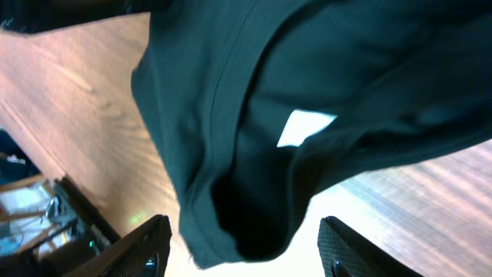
From the fingertips, the distance to the small white label located at [306, 122] comes to 11cm.
